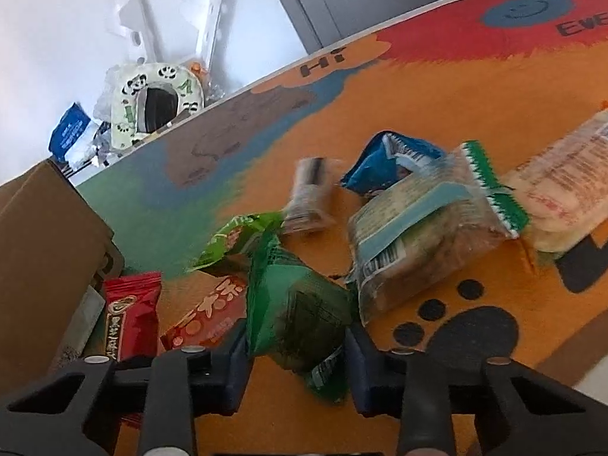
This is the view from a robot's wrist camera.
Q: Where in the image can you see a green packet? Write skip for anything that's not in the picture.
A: [295, 315]
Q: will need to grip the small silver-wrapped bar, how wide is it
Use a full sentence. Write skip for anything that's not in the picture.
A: The real-world width of the small silver-wrapped bar is close to 2.5 cm.
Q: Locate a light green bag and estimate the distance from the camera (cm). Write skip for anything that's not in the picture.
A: [235, 240], 22.9 cm
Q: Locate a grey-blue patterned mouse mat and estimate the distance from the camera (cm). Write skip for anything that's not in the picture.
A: skip
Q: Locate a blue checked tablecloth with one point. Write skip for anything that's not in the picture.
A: skip
